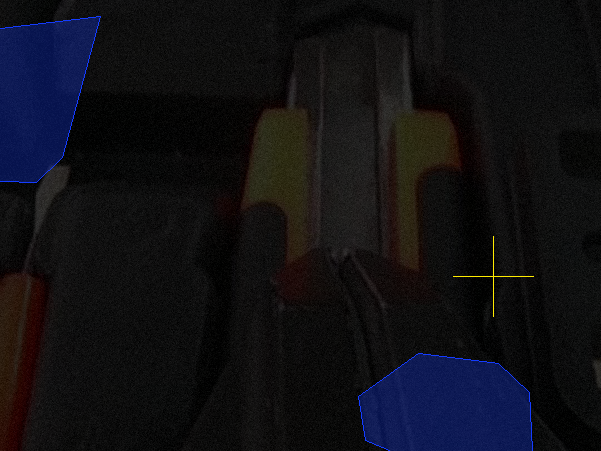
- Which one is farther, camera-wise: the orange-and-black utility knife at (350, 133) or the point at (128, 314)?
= orange-and-black utility knife at (350, 133)
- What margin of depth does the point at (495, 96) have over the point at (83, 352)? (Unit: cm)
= 2.3
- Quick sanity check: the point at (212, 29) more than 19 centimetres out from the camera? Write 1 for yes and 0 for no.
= 0
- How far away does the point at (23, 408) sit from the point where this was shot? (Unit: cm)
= 10.0
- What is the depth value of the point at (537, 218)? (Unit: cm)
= 10.4
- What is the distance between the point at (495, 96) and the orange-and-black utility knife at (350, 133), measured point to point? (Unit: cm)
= 2.0
